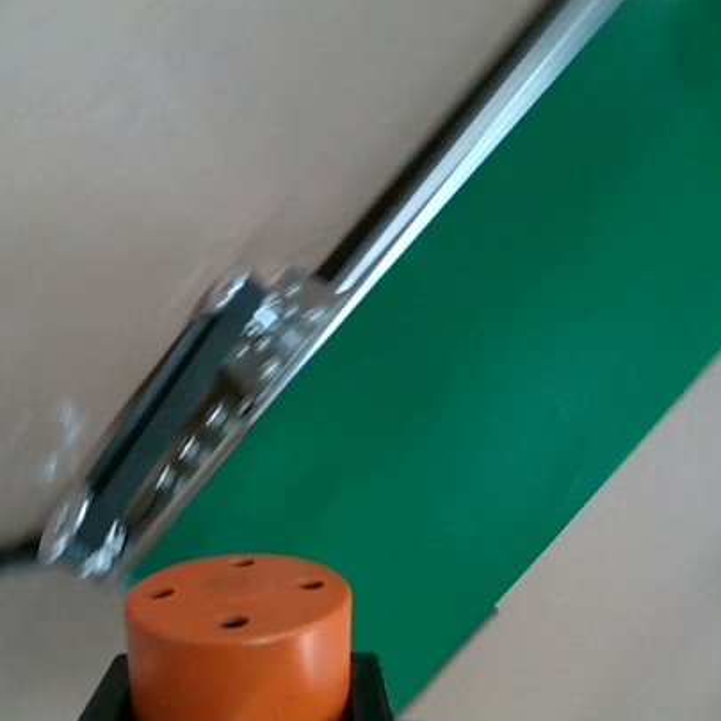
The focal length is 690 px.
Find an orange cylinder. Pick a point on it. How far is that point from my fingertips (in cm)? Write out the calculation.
Where the fingertips would meet: at (247, 690), depth ≈ 16.4 cm
Orange cylinder: at (239, 639), depth ≈ 11.5 cm
Forward = object depth - fingertip depth = 11.5 - 16.4 = -4.9 cm
Right of the fingertips ≈ 0.2 cm
Down from the fingertips ≈ -2.7 cm
Total distance = √(forward² + right² + down²) = √((-4.9)² + 0.2² + (-2.7)²) = 5.6 cm
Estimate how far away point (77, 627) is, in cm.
32.6
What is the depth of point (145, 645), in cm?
12.4
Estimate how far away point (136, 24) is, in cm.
24.6
